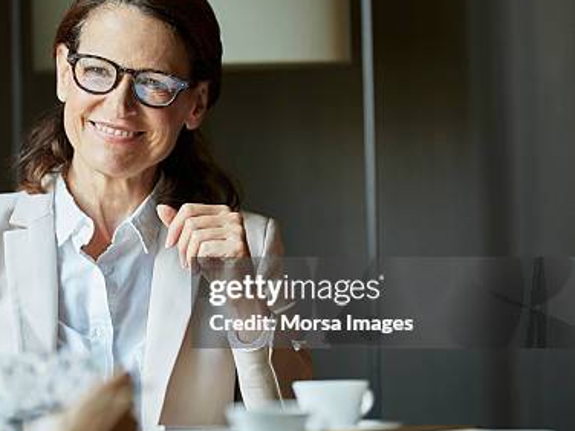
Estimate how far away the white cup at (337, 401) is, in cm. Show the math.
Opposite edges: (296, 403), (373, 401)
Actual span ≈ 7.1 cm
Apparent span = sqrt((373 - 296)^2 + (403 - 401)^2) = 77 px
Focal length ≈ 3050 px
Depth = focal length * actual span / apparent span = 3050 * 7.1 / 77 = 281.2 cm
